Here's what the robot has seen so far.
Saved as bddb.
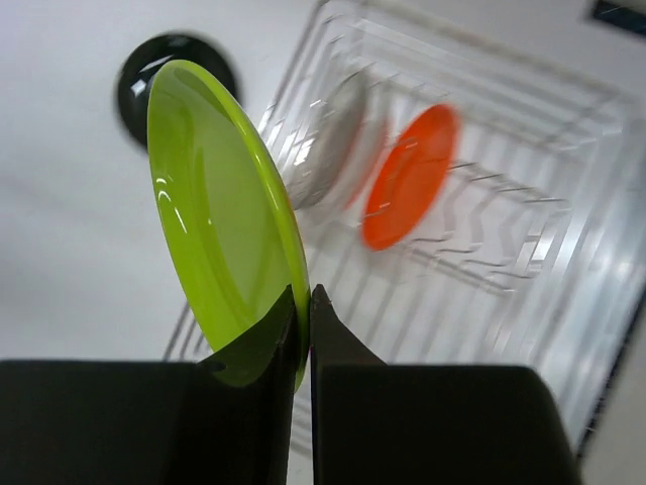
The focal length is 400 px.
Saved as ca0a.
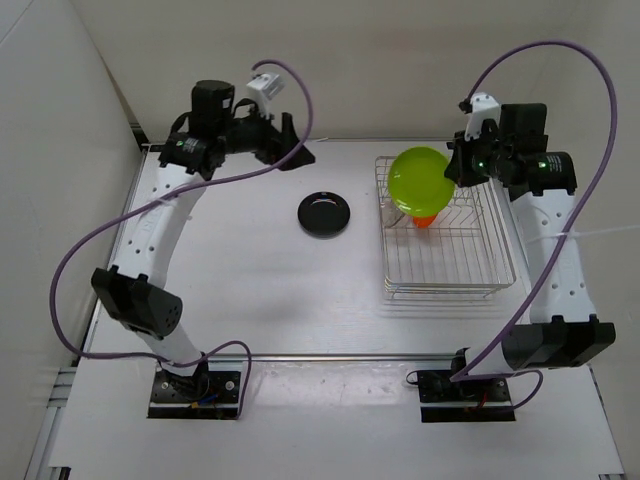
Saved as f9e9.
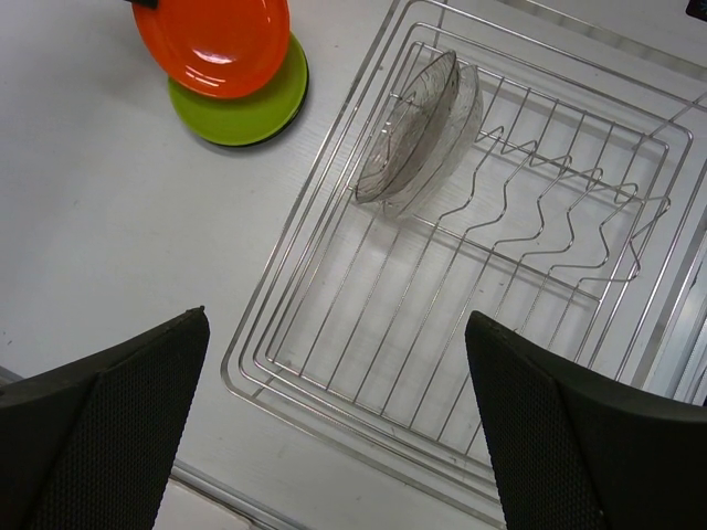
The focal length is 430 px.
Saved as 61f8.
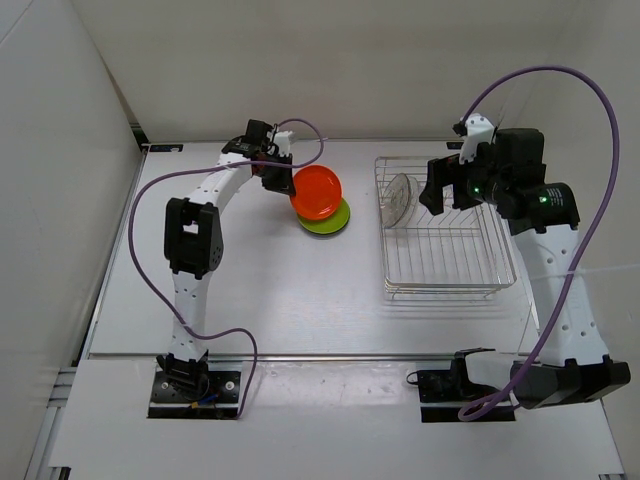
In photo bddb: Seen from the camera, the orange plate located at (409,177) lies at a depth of three hundred seventy-seven millimetres.
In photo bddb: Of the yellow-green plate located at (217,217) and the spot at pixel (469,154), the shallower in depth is the yellow-green plate located at (217,217).
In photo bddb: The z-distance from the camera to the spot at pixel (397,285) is four hundred fifty-seven millimetres.
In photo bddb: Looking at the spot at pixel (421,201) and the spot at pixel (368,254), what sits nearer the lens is the spot at pixel (421,201).
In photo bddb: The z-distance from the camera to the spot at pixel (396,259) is four hundred fifty-seven millimetres.
